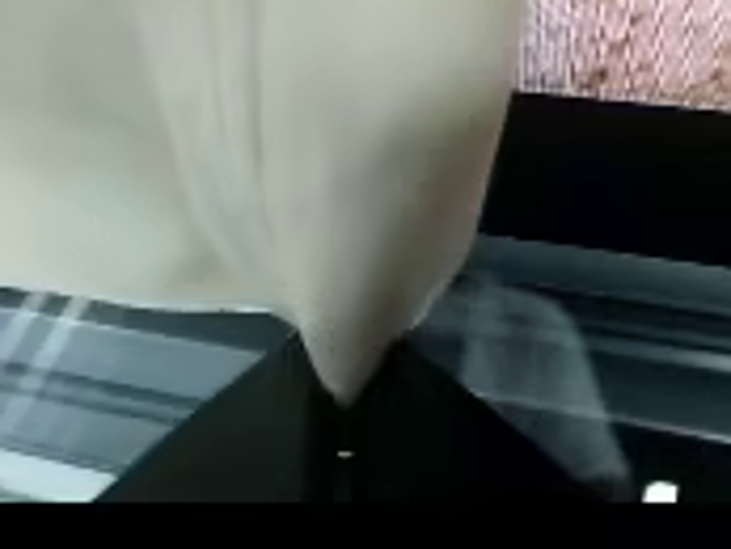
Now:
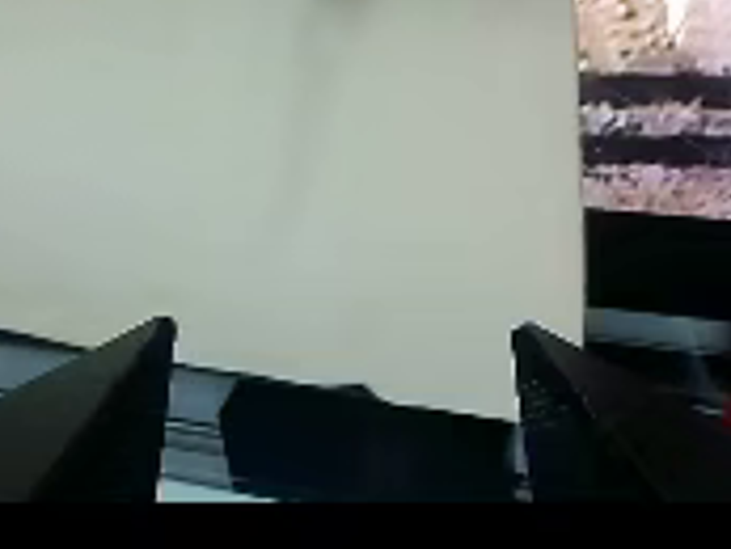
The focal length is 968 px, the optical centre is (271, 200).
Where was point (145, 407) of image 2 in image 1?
on the gripper
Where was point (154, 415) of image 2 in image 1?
on the gripper
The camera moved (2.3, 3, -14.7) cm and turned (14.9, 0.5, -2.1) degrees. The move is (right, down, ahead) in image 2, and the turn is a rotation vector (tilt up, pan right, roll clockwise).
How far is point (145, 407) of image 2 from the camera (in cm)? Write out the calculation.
Same point in image 1: it moves with the camera, so can't triangulate
Depth: about 14.9 cm
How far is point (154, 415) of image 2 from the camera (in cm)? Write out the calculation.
Same point in image 1: it moves with the camera, so can't triangulate
Depth: about 15.5 cm
